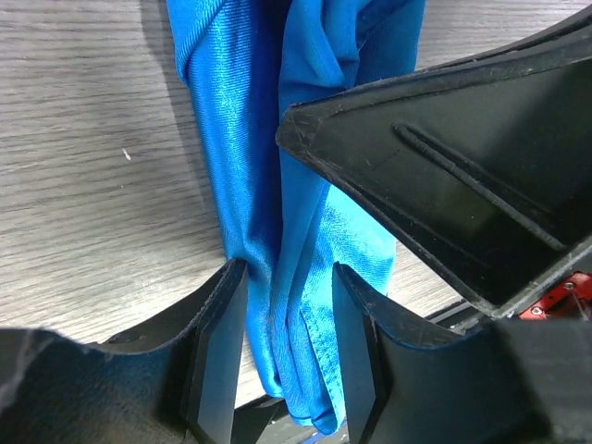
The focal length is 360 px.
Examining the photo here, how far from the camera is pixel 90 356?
0.041 m

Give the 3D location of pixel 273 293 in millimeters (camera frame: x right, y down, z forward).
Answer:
(-10, 28, 149)

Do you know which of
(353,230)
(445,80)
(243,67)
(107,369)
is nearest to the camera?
(107,369)

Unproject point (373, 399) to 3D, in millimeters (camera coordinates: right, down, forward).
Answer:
(16, 36, 75)

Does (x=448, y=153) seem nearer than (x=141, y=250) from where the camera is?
Yes

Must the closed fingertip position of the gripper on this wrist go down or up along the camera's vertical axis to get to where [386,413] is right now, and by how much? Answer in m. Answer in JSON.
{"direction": "down", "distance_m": 0.018}

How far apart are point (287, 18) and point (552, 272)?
0.302 feet

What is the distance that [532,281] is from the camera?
0.278 feet

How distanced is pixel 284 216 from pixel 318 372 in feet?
0.260

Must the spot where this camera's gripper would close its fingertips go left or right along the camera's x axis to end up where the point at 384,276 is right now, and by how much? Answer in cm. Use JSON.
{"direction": "right", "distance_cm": 4.6}

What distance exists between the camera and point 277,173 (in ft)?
0.429

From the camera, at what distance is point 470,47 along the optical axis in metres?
0.159

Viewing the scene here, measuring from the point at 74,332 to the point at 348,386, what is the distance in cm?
10.3

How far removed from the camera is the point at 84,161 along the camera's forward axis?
0.106 meters

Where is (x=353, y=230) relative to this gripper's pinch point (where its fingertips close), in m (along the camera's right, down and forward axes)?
(0.028, -0.015, 0.007)

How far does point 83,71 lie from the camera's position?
0.308ft

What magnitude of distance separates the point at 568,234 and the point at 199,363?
0.282 feet

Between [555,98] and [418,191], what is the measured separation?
3.6 centimetres

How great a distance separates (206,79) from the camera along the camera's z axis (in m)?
0.102

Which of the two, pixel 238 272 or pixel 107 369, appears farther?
pixel 238 272

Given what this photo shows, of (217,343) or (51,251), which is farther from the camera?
(51,251)

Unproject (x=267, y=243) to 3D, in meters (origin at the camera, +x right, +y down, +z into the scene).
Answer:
(-0.011, 0.008, 0.140)

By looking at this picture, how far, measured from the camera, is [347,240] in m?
0.156

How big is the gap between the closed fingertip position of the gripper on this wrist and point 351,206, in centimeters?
3.6

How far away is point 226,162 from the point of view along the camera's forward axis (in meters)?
0.118

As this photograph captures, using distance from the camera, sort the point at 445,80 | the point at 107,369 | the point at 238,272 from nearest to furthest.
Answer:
1. the point at 107,369
2. the point at 445,80
3. the point at 238,272
